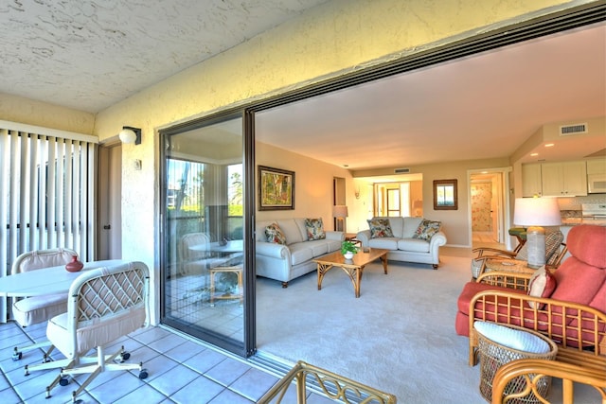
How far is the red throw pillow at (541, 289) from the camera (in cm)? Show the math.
Edge pixels: (549, 271), (529, 305)
Physical size ≈ 27.2 cm
Size in the image = √((549 − 529)² + (305 − 271)²) = 39 px
Focal length ≈ 260 px
Depth = focal length × physical size ÷ size in the image = 260 × 27.2 ÷ 39 = 181.3 cm
